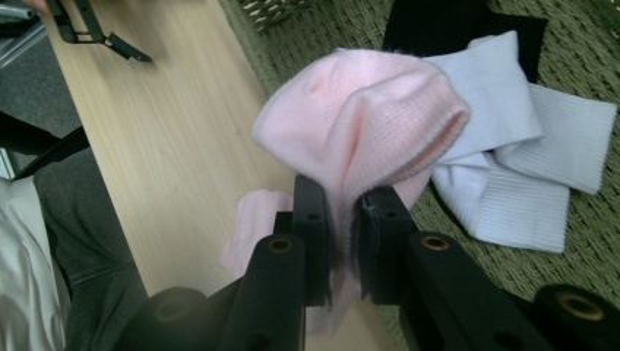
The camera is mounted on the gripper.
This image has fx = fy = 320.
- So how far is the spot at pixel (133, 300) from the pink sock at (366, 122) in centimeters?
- 45.0 cm
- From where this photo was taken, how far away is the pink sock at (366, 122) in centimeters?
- 9.6 cm
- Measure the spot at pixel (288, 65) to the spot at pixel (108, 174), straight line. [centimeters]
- 21.4 cm
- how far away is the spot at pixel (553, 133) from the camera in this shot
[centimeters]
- 23.3 cm
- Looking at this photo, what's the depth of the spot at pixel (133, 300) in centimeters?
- 42.1 cm
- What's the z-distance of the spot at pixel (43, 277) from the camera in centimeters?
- 37.1 cm
